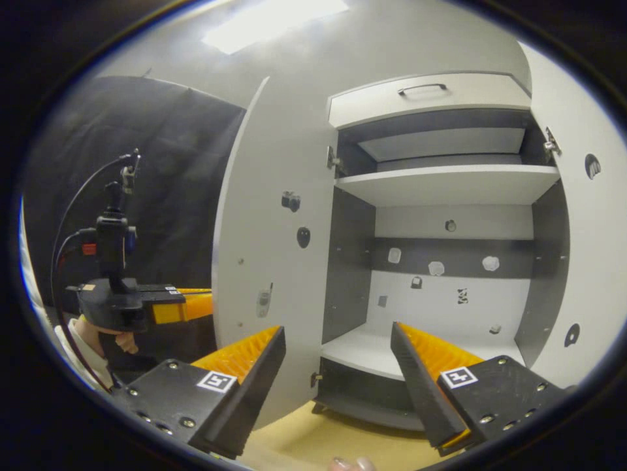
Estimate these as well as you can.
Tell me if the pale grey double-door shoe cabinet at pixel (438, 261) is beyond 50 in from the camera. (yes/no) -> no
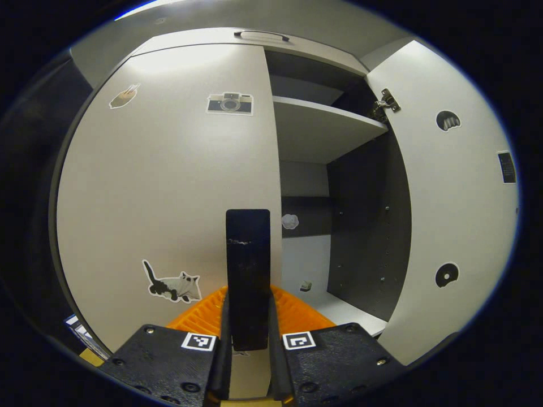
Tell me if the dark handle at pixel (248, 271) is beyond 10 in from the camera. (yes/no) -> no
